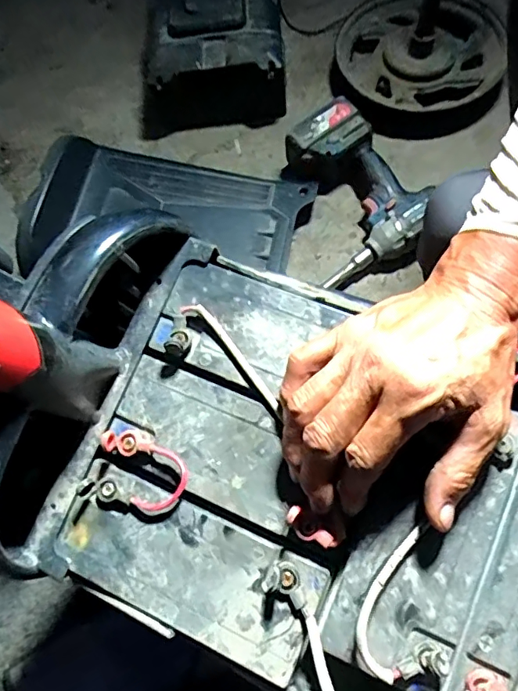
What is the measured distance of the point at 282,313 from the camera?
0.350m

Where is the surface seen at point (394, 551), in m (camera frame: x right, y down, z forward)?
(0.080, 0.121, 0.301)

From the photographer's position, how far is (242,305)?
355mm

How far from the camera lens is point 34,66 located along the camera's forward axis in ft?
2.971

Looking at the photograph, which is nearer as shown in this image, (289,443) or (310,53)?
(289,443)

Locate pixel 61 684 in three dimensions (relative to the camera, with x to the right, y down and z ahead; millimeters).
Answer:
(-221, 378, 570)

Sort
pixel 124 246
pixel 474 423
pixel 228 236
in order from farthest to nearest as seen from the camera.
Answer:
1. pixel 228 236
2. pixel 124 246
3. pixel 474 423

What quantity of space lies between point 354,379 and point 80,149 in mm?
621

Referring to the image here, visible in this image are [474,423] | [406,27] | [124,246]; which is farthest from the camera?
[406,27]

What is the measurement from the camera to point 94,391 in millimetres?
336

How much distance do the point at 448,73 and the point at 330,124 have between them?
0.745 feet

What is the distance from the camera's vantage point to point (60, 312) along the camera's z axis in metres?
0.292

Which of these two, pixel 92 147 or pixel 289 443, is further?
pixel 92 147

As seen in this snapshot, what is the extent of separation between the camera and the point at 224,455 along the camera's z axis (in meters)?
0.338

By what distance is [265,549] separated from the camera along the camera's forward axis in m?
0.320

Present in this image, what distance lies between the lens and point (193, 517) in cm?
33.0

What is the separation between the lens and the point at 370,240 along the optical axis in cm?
69.5

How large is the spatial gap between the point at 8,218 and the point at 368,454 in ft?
2.398

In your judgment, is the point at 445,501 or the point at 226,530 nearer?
the point at 445,501

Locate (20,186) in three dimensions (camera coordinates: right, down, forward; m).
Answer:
(-0.391, -0.261, 0.837)

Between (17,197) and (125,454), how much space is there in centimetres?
64.5

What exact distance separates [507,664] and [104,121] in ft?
2.988

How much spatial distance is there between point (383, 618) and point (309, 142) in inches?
24.14
